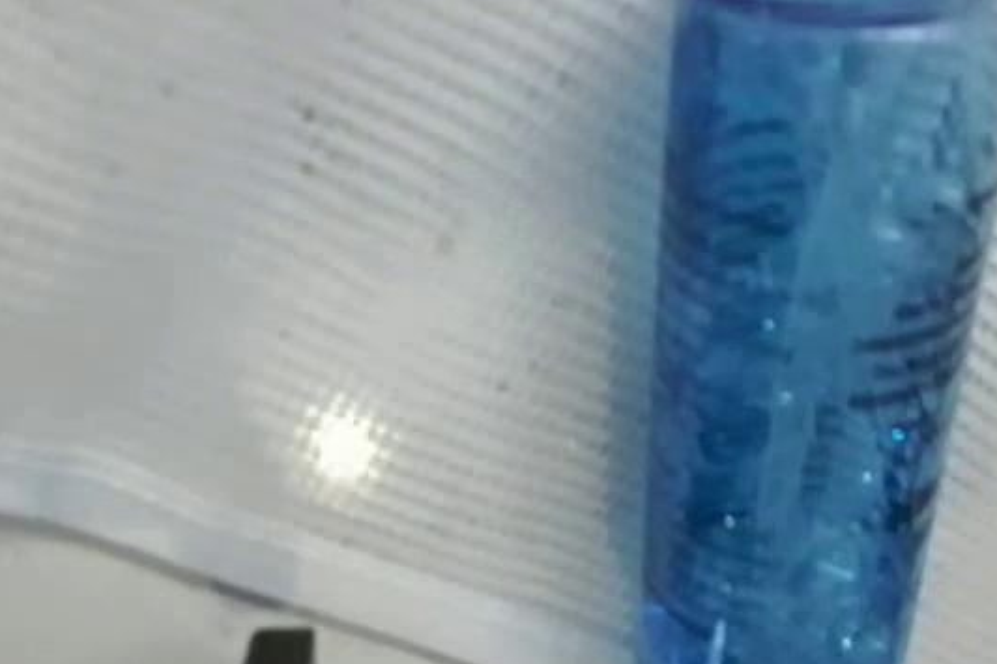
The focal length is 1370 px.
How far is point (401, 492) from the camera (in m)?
0.165
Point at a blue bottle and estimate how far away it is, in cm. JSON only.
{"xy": [827, 356], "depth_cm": 13.0}
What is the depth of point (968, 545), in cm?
18.5
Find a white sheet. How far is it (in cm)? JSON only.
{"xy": [4, 202], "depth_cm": 13.8}
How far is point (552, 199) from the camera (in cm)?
14.9
